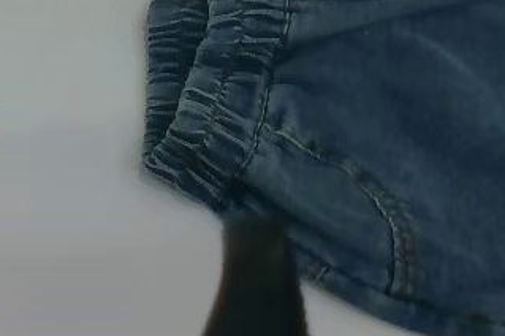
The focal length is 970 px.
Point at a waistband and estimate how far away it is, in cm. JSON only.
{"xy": [203, 43], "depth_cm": 50.7}
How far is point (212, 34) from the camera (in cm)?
51.1
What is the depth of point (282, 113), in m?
0.490
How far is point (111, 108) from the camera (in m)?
0.495
